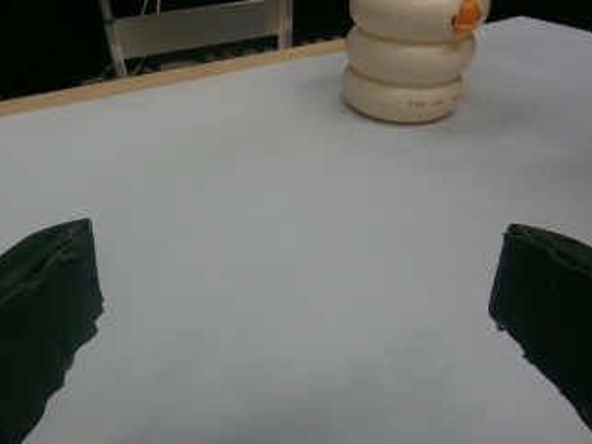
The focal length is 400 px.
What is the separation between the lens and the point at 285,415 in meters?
0.156

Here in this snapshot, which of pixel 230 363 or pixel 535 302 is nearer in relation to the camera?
pixel 535 302

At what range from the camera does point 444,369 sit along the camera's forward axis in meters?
0.176

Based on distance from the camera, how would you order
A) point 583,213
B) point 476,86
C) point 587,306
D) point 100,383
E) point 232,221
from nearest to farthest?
point 587,306
point 100,383
point 232,221
point 583,213
point 476,86

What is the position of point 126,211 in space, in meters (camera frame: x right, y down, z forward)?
(-0.107, -0.006, 0.245)

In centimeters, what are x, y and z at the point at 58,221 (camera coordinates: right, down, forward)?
(-14.7, -0.1, 23.4)

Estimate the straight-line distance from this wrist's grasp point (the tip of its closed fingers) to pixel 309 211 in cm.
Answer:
13.9

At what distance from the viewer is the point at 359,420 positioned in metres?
0.157

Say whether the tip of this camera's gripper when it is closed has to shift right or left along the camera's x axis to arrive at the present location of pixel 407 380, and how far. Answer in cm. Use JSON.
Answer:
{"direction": "right", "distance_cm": 4.7}

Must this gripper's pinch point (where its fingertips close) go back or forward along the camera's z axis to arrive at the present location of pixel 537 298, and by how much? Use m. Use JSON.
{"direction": "back", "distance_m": 0.034}

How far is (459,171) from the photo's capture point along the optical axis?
29.3cm

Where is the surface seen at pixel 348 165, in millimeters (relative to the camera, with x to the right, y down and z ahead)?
(37, -41, 294)

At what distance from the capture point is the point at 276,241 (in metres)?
0.230

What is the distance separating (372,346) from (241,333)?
0.059 m

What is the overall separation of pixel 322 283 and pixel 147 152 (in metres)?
0.179

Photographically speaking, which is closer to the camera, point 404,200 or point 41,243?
point 41,243

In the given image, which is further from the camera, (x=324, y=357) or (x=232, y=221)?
(x=232, y=221)

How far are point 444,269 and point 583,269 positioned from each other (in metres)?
0.151

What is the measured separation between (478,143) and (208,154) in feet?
0.684

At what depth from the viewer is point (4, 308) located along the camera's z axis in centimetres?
5.7

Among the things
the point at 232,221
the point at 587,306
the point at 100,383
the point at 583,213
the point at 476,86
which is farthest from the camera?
the point at 476,86

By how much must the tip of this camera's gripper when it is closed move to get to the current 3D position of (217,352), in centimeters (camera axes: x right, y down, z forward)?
(-3.3, 5.0, 6.1)

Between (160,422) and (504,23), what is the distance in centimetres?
64.8

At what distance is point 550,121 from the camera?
0.357 metres

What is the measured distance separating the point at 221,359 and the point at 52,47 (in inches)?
65.48

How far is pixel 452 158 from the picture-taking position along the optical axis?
306 mm

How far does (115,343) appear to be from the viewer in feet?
0.573
